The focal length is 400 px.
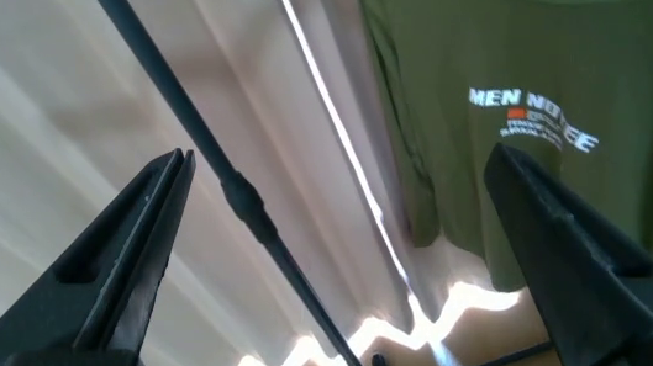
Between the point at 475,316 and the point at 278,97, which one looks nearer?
the point at 278,97

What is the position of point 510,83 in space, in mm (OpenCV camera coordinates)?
(187, -103, 416)

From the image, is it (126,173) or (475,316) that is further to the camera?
(475,316)

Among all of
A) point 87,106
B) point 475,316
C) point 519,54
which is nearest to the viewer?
point 519,54

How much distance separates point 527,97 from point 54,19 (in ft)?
1.820

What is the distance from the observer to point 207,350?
1052 millimetres

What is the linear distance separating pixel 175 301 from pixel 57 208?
0.342m

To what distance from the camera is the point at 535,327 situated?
998 mm

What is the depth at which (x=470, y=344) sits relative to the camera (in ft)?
3.357

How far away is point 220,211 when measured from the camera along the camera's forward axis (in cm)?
73.2

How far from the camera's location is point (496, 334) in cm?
101.8

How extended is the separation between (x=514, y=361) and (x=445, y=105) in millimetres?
764

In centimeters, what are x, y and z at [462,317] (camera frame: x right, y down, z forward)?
(35.6, 35.6, 107.7)

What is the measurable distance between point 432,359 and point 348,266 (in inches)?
14.36

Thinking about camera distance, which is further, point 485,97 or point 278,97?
point 278,97

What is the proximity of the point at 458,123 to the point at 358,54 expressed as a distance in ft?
0.604

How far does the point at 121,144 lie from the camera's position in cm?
60.6

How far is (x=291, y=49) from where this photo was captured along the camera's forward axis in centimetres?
56.3

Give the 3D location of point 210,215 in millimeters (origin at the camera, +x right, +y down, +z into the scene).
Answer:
(-213, 58, 721)

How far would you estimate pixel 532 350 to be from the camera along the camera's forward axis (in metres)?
0.973

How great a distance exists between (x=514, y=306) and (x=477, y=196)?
0.631 metres

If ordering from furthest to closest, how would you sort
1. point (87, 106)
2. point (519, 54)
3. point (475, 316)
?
point (475, 316), point (87, 106), point (519, 54)

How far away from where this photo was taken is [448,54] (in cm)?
44.5
